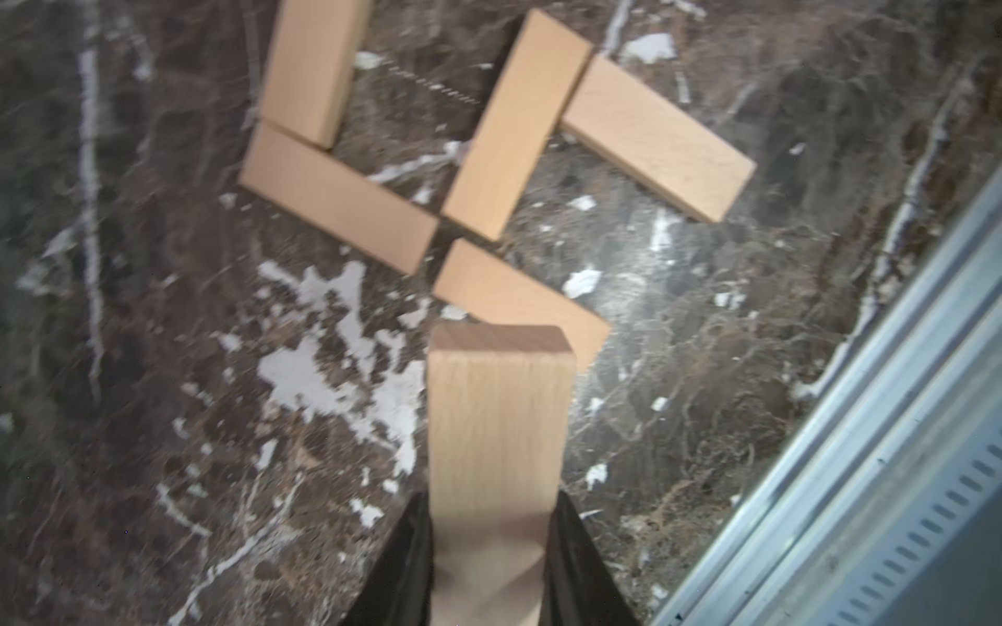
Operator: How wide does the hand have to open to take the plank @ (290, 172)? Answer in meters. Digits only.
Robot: 0.030
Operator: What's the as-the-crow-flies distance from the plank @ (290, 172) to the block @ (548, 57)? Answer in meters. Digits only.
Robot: 0.126
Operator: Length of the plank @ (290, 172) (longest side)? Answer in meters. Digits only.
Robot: 0.090
